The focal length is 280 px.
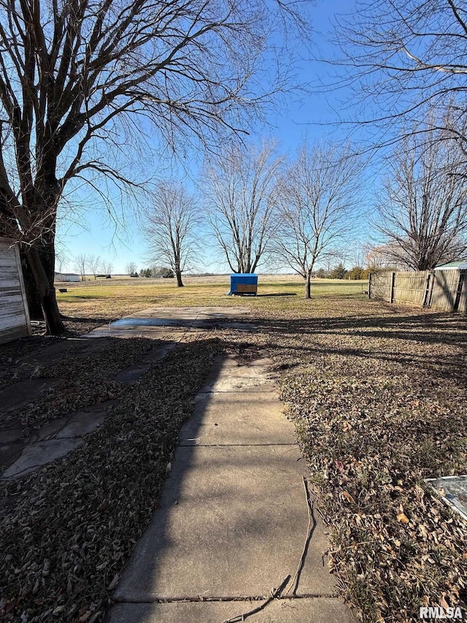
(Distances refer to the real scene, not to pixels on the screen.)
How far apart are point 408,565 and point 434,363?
13.9ft

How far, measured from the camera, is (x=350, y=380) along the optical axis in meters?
3.96

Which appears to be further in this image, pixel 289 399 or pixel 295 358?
pixel 295 358

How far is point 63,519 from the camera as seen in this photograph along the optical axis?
1.72 metres

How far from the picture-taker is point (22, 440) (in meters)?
2.69

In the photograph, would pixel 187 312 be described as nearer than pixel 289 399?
No

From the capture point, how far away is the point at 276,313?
11789mm

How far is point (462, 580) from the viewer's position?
4.32ft

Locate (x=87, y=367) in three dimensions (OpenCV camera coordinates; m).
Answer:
(-2.38, 0.91, 4.61)

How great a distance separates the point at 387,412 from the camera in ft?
9.89

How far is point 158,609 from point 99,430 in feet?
5.71

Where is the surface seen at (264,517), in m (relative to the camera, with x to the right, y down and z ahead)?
(0.19, 1.27, 1.75)

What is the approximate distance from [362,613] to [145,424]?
213cm

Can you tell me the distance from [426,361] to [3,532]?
18.6 ft

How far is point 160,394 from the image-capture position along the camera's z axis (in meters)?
3.56

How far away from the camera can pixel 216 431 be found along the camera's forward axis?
277 cm

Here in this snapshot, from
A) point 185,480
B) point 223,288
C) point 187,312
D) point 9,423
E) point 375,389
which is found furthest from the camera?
point 223,288

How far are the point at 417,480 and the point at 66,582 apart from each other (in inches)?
85.5

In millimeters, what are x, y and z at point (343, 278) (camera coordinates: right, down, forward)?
(22350, -6683, 57781)

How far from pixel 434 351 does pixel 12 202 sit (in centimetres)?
893

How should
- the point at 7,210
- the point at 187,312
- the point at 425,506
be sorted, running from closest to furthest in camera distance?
the point at 425,506
the point at 7,210
the point at 187,312

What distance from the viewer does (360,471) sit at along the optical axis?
2.10 meters

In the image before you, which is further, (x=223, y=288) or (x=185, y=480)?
(x=223, y=288)
